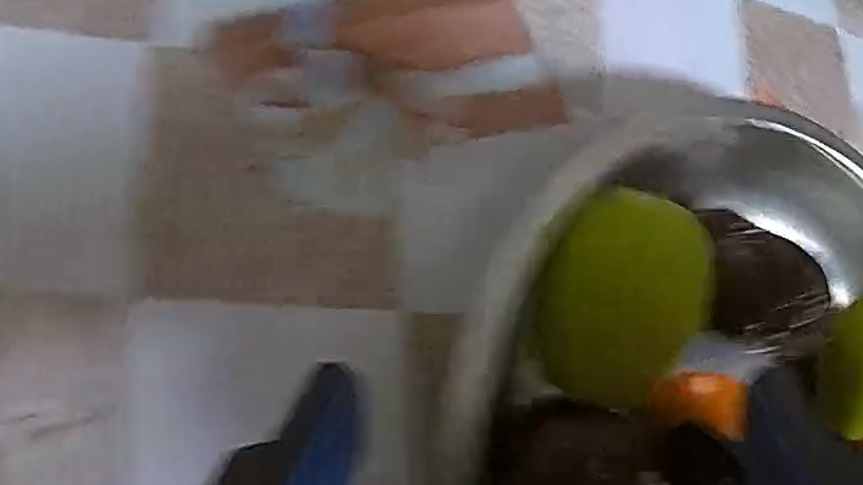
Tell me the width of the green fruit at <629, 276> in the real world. around 3.8 centimeters
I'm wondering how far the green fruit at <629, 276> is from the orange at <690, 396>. around 4.4 centimeters
